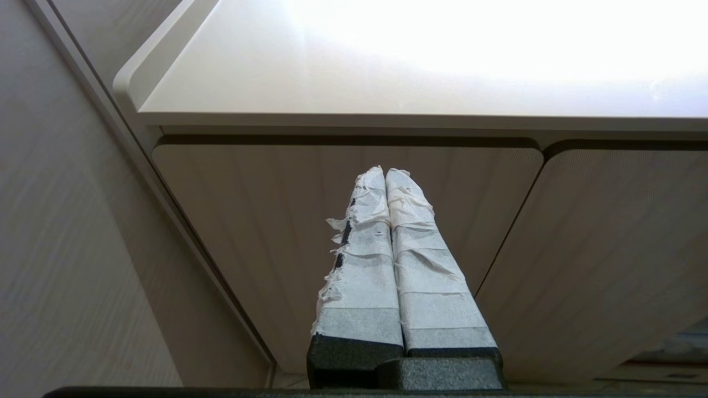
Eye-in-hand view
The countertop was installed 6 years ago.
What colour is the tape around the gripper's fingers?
The tape is white.
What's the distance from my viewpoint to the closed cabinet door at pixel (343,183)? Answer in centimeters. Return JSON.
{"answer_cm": 36}
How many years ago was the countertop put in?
6 years ago
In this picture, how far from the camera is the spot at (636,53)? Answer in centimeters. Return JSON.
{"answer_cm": 35}
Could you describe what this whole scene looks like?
Two gripper fingers wrapped in frayed white tape point toward the front of a cabinet with pale, wood-grained panels. Above the panels is a smooth, light-coloured countertop with a bright glare on it. A pale, wood-grained wall or panel runs along the left side.
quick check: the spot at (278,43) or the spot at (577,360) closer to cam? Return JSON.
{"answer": "spot at (278,43)"}
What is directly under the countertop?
Cabinet panels with rounded upper corners are under the countertop.
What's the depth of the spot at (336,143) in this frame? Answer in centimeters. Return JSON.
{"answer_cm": 33}
